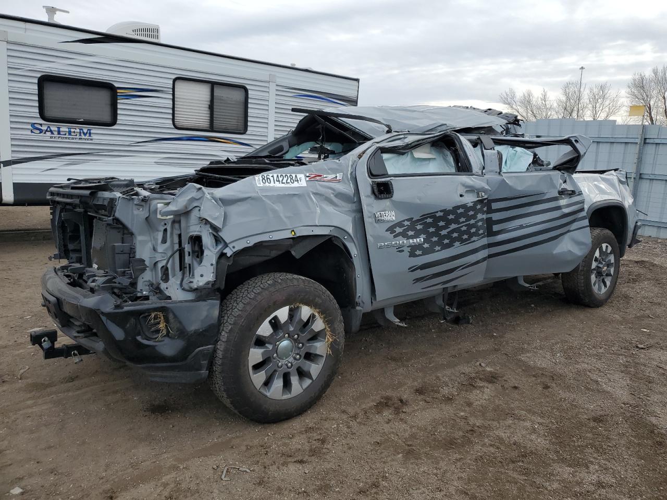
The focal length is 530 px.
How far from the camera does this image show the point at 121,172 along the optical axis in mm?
8633

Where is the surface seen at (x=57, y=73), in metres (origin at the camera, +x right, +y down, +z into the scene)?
(-4.03, -2.57, 7.80)

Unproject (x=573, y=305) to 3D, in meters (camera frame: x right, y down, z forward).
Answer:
(2.78, 0.64, 6.20)

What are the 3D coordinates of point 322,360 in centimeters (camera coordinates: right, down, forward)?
(-7, 73, 354)

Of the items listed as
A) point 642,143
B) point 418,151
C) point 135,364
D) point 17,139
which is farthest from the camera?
point 642,143

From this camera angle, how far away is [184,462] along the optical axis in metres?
3.01

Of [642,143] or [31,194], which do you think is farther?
[642,143]

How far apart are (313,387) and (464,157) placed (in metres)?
2.35

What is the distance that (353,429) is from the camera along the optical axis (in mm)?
3373

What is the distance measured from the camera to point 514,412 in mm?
3662

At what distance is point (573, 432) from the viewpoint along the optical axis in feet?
11.2

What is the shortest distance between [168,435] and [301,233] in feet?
4.95

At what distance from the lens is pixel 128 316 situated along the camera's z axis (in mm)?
2982

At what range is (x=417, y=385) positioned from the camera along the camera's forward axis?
4.06 meters

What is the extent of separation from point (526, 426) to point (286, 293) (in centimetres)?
178

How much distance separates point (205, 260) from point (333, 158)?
1925 mm

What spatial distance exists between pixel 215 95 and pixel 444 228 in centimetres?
625

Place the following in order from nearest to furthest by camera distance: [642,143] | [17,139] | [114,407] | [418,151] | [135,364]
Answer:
[135,364] < [114,407] < [418,151] < [17,139] < [642,143]

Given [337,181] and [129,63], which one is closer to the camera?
[337,181]

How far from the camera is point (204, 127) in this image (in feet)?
30.0

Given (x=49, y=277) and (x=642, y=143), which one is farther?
(x=642, y=143)

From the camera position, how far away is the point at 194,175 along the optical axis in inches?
177

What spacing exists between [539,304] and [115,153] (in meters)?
6.64
